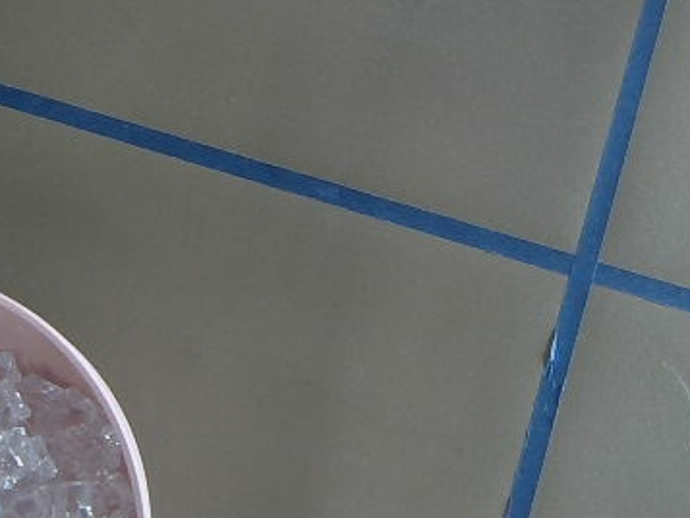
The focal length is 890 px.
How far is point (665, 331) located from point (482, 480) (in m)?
0.106

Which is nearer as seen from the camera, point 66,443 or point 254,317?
point 66,443

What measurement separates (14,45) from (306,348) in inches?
7.96

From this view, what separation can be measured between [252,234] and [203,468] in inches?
4.19

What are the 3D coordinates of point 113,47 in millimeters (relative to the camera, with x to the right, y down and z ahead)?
(-112, -102, 420)

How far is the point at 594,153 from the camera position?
16.33 inches

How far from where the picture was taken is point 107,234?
0.413 metres

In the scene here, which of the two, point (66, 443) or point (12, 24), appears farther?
point (12, 24)

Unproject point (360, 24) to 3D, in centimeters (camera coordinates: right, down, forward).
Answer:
(0.7, -11.2, 42.0)

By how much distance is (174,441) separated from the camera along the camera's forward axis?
406mm

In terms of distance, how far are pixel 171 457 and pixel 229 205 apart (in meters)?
0.116

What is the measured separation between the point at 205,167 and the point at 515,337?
0.531 feet

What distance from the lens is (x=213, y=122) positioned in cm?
41.7

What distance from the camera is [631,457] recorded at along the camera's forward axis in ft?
1.329

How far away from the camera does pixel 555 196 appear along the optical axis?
0.413 meters

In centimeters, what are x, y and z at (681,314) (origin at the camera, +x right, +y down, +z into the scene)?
(15.1, 2.4, 40.9)

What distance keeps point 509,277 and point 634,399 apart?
0.076 metres

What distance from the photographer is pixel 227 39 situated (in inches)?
16.53

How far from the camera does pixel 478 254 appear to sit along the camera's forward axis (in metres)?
0.412

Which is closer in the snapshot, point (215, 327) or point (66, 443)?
point (66, 443)

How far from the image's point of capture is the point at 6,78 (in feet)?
1.374
